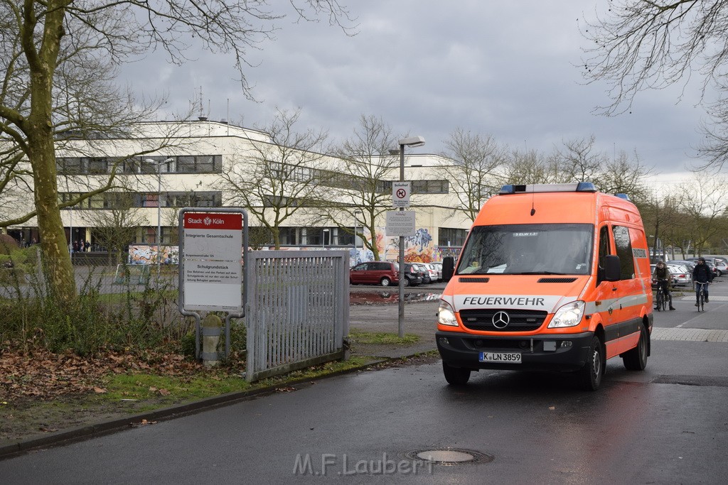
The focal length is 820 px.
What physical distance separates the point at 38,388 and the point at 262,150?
155ft

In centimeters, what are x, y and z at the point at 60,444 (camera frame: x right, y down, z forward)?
(-272, 181, 734)

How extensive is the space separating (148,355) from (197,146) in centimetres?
5248

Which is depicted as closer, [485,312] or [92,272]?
[485,312]

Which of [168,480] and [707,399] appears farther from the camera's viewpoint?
[707,399]

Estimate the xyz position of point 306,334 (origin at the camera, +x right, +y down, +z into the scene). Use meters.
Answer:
(-0.84, 1.34, 11.93)

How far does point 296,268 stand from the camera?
11.4 metres

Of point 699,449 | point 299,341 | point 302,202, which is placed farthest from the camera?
point 302,202

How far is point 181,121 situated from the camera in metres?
25.1

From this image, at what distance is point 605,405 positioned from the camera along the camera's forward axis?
9547mm

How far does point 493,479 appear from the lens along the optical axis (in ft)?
20.1

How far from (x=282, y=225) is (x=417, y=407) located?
63520 millimetres

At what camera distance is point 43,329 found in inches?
457

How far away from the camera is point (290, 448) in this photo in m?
7.19

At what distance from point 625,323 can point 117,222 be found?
39130 millimetres

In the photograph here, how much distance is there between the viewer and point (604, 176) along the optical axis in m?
51.8

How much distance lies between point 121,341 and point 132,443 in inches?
184

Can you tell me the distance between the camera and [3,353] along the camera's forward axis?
11242 millimetres

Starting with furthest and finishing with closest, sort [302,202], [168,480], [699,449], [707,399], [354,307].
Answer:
[302,202]
[354,307]
[707,399]
[699,449]
[168,480]

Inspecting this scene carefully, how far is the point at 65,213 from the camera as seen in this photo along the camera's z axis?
7312 cm

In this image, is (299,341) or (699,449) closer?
(699,449)

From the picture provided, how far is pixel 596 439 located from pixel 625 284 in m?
4.76

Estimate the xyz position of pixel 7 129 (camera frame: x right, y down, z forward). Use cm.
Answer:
(-676, -214, 1549)
